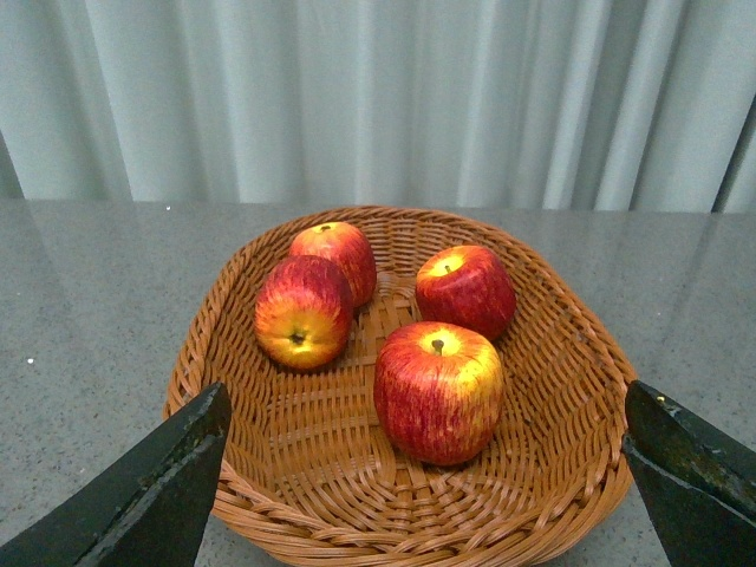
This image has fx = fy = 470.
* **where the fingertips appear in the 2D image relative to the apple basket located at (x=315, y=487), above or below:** above
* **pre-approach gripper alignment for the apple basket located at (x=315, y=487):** 40 millimetres to the left / 138 millimetres down
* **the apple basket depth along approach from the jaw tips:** 81 millimetres
